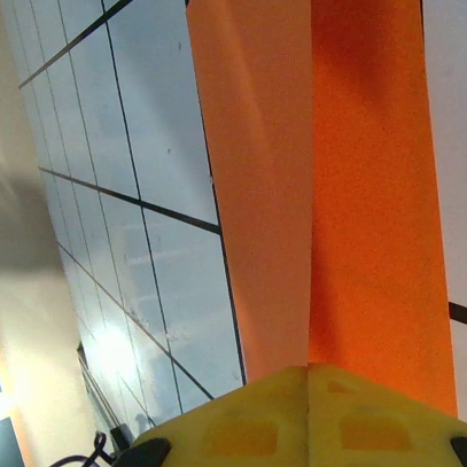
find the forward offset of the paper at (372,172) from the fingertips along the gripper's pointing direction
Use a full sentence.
In the gripper's forward direction, the gap from the tips to the paper at (372,172) measures 3.0 centimeters.
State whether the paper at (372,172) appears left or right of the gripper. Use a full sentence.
The paper at (372,172) lies to the gripper's right.
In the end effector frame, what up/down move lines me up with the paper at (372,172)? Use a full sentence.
The gripper's vertical error to the paper at (372,172), expressed in its own frame, is 3.6 centimeters up.
